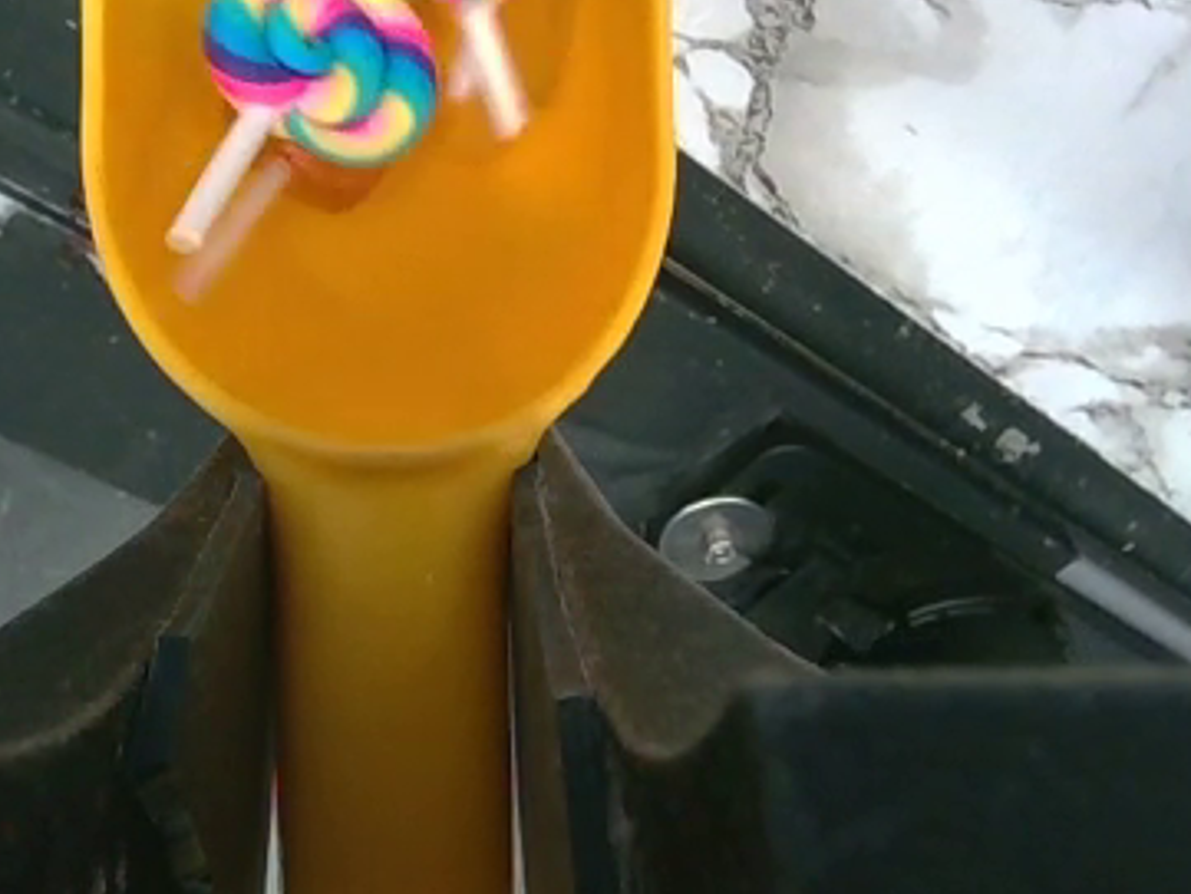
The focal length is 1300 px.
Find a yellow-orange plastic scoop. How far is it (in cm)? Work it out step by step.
Position in the image: (394, 348)
Endpoints: (107, 267), (654, 267)
Size in pixels = 654 - 107 = 547 px
Physical size ≈ 5.3 cm
Distance from the camera = focal length * physical size / size in pixels = 1300 * 5.3 / 547 = 12.6 cm
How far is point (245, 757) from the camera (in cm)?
9.9
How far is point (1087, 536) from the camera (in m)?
0.361
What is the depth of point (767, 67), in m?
0.262
